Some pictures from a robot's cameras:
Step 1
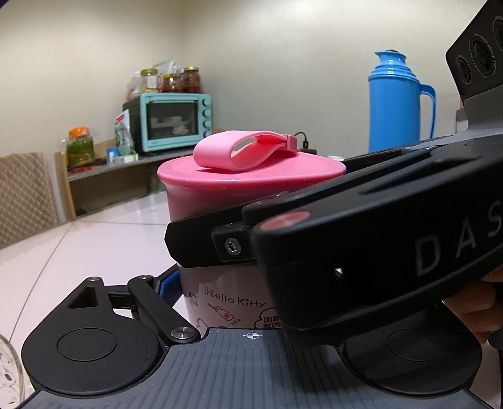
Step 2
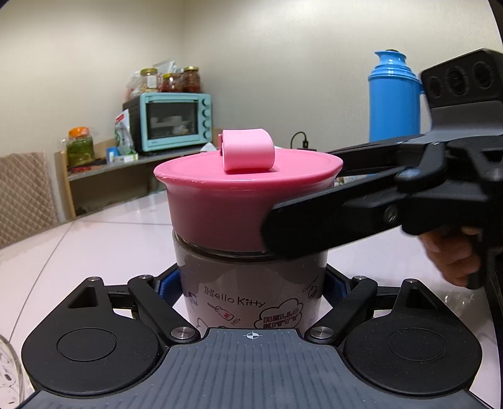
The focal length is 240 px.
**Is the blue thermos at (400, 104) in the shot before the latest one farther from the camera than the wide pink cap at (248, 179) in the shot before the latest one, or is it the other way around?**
The blue thermos.

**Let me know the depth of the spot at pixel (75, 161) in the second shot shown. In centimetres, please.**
About 83.9 centimeters from the camera.

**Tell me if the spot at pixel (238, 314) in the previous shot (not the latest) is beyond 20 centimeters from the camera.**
No

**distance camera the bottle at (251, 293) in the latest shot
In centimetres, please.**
About 8.5 centimeters.

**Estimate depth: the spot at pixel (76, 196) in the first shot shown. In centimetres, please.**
It's about 91.4 centimeters away.

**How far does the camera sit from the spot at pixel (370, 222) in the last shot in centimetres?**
Roughly 6.2 centimeters from the viewpoint.

